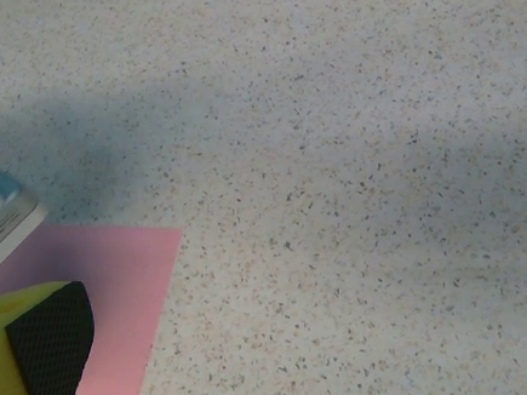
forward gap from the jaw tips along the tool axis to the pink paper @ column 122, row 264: 0.172 m
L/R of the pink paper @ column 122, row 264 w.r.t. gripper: left
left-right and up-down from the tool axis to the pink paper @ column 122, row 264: 0.128 m left and 0.147 m down
